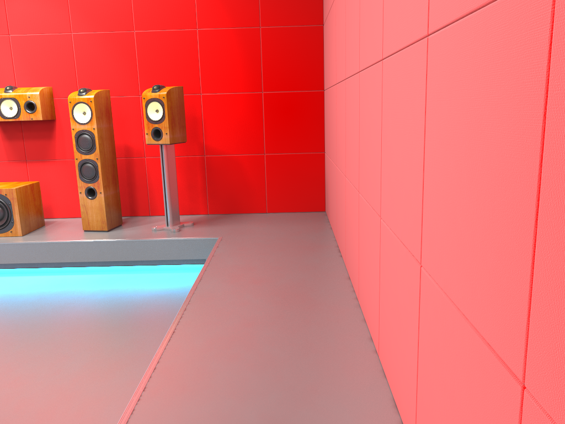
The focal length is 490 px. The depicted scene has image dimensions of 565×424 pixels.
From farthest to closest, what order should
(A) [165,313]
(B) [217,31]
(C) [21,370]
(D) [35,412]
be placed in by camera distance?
(B) [217,31], (A) [165,313], (C) [21,370], (D) [35,412]

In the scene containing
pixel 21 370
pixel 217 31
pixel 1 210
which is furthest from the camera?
pixel 217 31

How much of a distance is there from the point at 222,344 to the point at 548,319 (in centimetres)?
144

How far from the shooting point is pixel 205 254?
3.42 metres

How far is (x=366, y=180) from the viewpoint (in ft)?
6.17

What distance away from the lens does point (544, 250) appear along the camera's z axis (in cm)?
57

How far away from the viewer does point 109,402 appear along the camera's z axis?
6.32ft

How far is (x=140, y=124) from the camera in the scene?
403 centimetres

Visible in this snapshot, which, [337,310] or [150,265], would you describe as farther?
[150,265]

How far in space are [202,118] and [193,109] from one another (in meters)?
0.11

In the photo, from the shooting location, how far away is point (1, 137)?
4060 mm

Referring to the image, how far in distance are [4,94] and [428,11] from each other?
3715 mm

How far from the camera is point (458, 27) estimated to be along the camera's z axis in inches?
32.9

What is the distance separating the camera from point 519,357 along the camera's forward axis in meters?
0.64

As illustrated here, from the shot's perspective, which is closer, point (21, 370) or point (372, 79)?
point (372, 79)

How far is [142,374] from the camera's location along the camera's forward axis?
2.12 meters

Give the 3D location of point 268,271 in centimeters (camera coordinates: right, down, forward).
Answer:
(-8, 32, 266)

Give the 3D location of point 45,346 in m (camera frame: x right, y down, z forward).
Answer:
(-1.17, 0.66, 2.41)

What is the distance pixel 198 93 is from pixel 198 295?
7.01 ft

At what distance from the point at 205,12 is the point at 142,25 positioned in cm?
51

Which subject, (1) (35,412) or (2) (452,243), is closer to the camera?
(2) (452,243)

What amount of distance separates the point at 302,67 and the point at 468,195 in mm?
3312

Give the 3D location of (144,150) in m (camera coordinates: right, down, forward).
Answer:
(-1.14, -0.51, 4.07)
